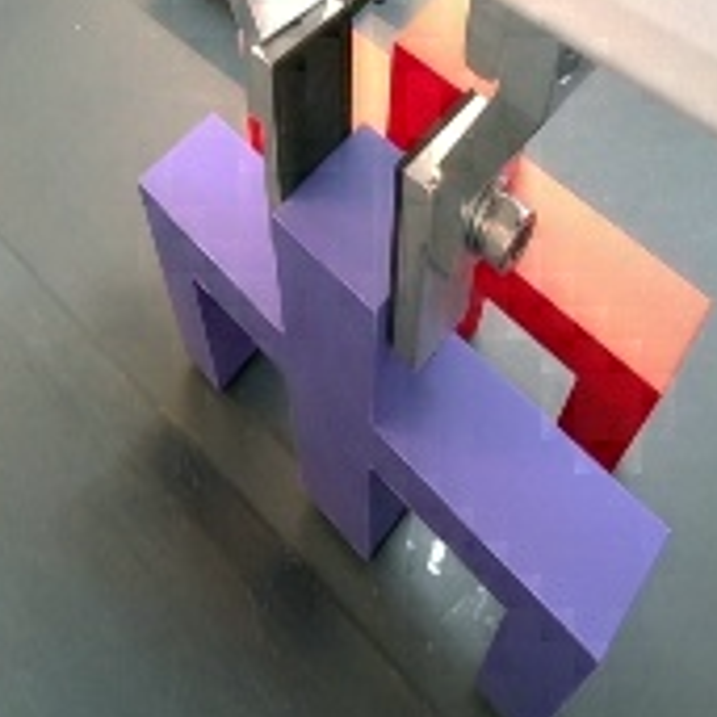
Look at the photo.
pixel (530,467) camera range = 15.1 cm.
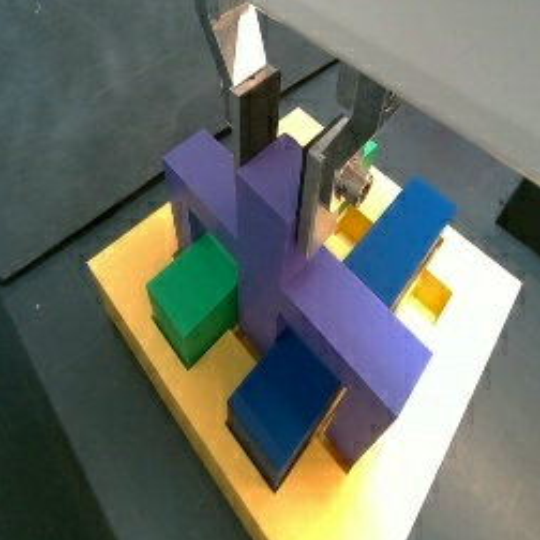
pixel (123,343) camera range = 26.2 cm.
